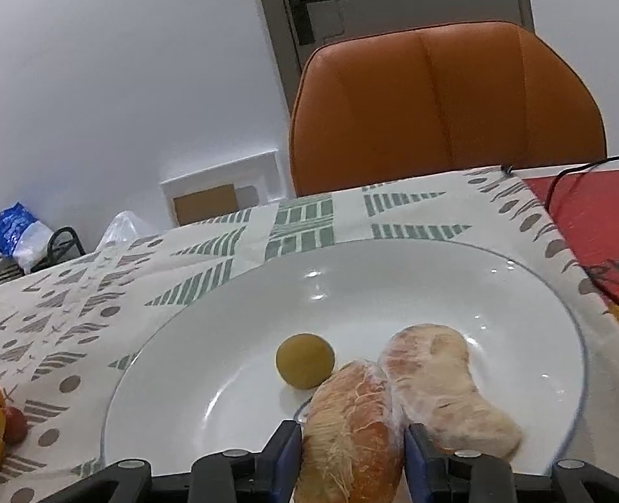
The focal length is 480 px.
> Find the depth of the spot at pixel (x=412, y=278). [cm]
That's 25.8 cm.
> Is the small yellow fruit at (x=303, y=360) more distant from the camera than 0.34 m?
No
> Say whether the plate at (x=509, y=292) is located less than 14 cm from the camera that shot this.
No
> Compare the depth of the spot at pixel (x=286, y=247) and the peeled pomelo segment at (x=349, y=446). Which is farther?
The spot at pixel (x=286, y=247) is more distant.
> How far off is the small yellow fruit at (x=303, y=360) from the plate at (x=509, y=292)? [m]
The distance is about 0.104 m.
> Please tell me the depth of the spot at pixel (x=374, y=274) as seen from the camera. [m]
Approximately 0.269 m.
